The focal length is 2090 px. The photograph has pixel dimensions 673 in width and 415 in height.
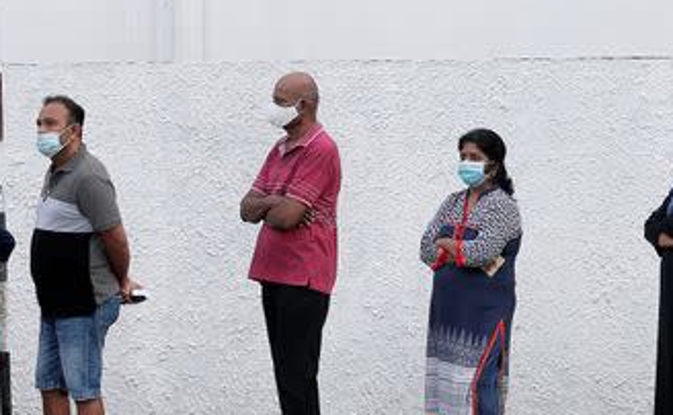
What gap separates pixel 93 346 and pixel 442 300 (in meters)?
1.60

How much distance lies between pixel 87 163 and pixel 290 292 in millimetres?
1096

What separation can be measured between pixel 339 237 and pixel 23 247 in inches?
66.6

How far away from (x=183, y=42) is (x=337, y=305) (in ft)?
10.3

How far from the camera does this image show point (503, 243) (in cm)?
950

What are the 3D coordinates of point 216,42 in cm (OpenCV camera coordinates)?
(-79, -109, 1390)

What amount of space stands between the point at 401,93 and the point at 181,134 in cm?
119

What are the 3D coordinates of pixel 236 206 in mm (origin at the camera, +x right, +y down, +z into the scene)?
(-529, -7, 11272)

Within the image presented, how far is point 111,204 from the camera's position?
9546 mm

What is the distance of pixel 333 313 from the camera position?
446 inches

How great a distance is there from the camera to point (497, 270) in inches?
376

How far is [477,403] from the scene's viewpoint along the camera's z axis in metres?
9.59

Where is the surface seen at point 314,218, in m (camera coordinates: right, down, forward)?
(-0.10, 0.05, 9.42)

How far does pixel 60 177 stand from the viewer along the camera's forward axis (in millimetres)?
9568

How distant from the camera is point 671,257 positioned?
9604 mm

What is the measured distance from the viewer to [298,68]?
36.6ft

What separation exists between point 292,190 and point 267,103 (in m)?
1.97

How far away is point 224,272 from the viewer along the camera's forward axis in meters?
11.3
